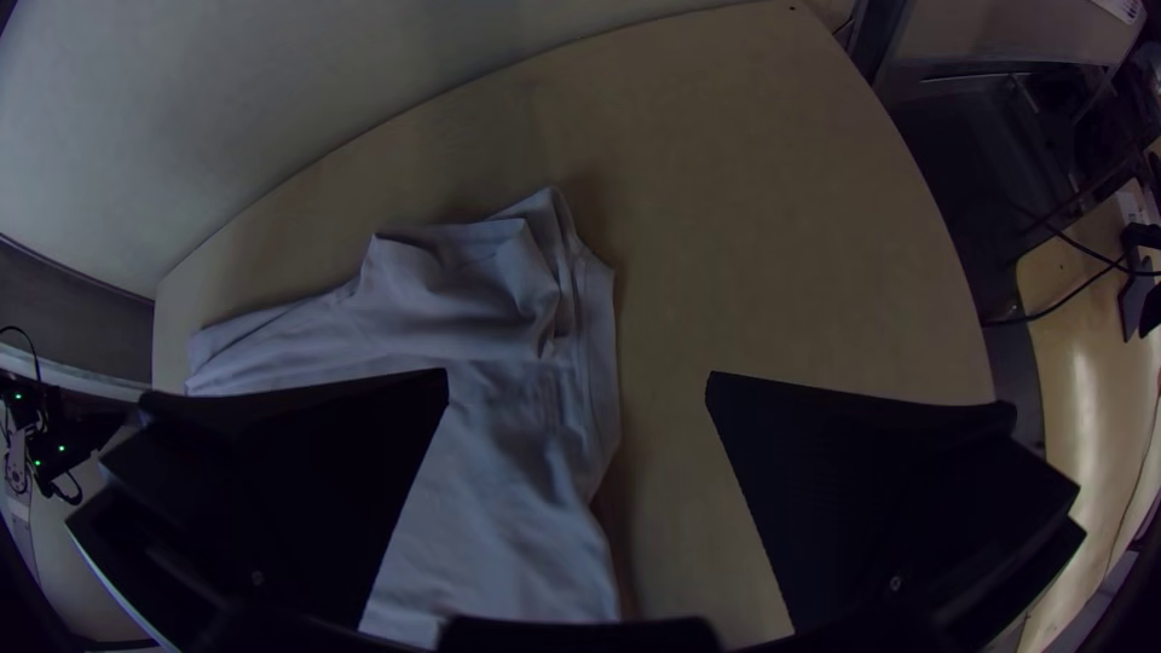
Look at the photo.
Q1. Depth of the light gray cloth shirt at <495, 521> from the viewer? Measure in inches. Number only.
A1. 10.7

